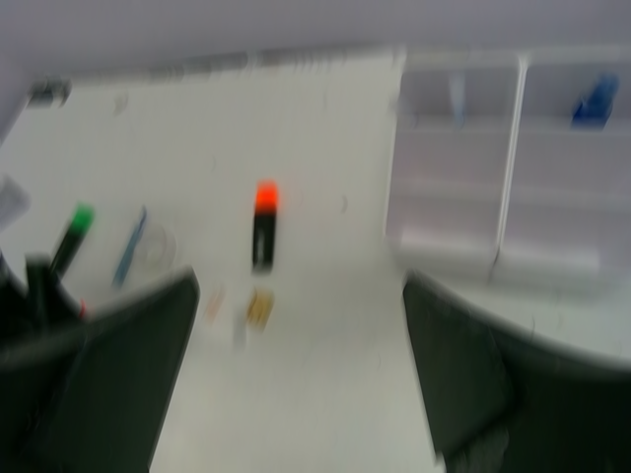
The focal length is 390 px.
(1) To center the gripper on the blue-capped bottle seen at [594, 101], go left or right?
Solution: Right.
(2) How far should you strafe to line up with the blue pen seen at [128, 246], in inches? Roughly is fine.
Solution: 10 in left.
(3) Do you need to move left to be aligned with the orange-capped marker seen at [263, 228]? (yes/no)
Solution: Yes.
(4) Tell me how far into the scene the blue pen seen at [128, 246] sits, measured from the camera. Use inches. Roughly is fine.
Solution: 20 in.
